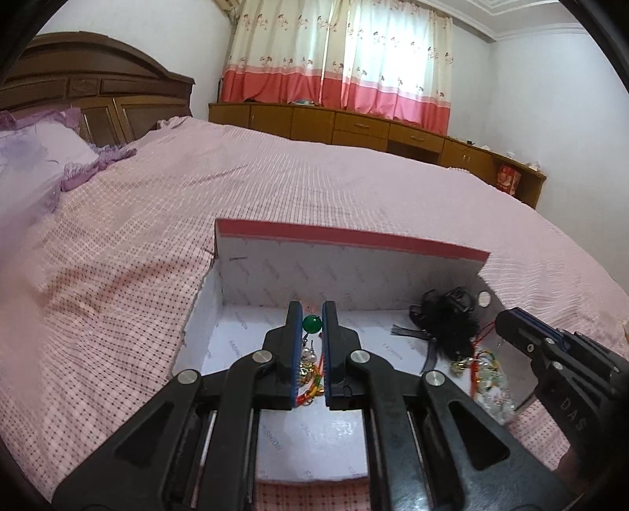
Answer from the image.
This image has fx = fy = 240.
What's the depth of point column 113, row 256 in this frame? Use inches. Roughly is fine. 8
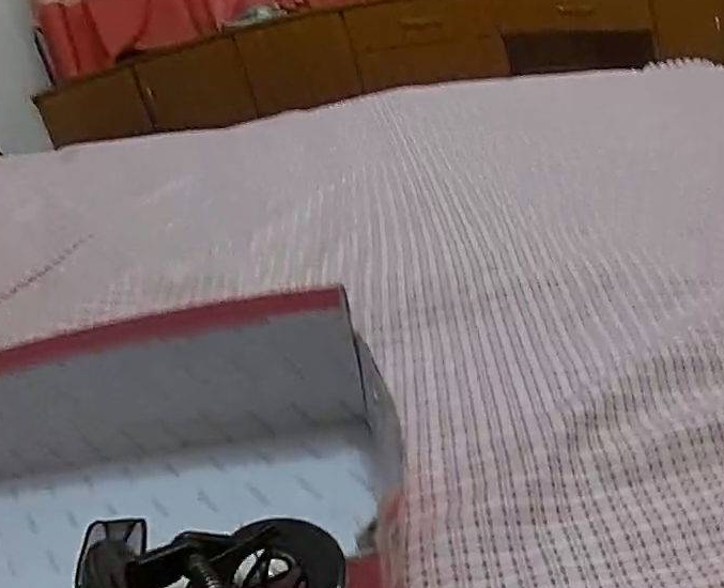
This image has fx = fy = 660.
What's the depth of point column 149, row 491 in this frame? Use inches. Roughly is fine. 13
